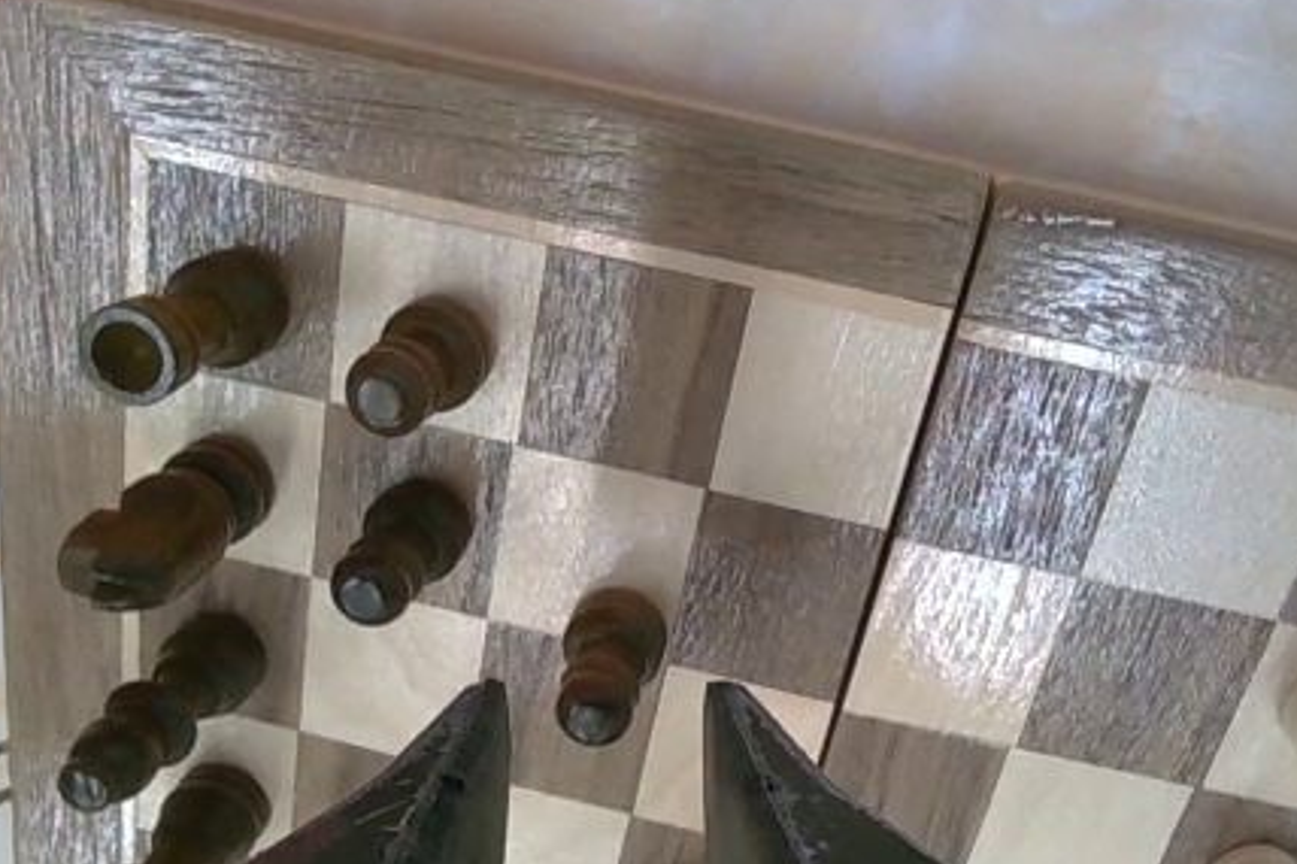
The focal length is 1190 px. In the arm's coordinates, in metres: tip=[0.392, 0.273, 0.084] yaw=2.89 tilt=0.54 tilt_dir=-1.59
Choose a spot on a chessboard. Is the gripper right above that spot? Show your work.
Chessboard: pixel (1022, 550)
Spot straight below the gripper: (643, 595)
Error right in the picture ≈ 0.056 m
Error up in the picture ≈ 0.009 m
Picture right, in the arm's axes = (cos(yaw), sin(yaw)) = (cos(2.89), sin(2.89)) = (-0.969, 0.249)
Picture up, in the arm's axes = (-sin(yaw), cos(yaw)) = (-0.249, -0.969)
Move = error right × picture right + error up × picture up = 0.056 × (-0.969, 0.249) + 0.009 × (-0.249, -0.969) = (-0.057, 0.005) m
Target = tip + move = (0.392, 0.273) + (-0.057, 0.005) = (0.335, 0.278) m
Distance to move = √((-0.057)² + 0.005²) = 0.057 m
Lined up (within 0.02 m)? 0.057 ≥ 0.02, so no
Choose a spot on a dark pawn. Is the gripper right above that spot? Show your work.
Dark pawn: pixel (207, 671)
Spot straight below the gripper: (643, 595)
Error right in the picture ≈ -0.070 m
Error up in the picture ≈ -0.015 m
Picture right, in the arm's axes = (cos(yaw), sin(yaw)) = (cos(2.89), sin(2.89)) = (-0.969, 0.249)
Picture up, in the arm's axes = (-sin(yaw), cos(yaw)) = (-0.249, -0.969)
Move = error right × picture right + error up × picture up = -0.070 × (-0.969, 0.249) + (-0.015) × (-0.249, -0.969) = (0.072, -0.003) m
Target = tip + move = (0.392, 0.273) + (0.072, -0.003) = (0.464, 0.270) m
Distance to move = √(0.072² + (-0.003)²) = 0.072 m
Lined up (within 0.02 m)? 0.072 ≥ 0.02, so no
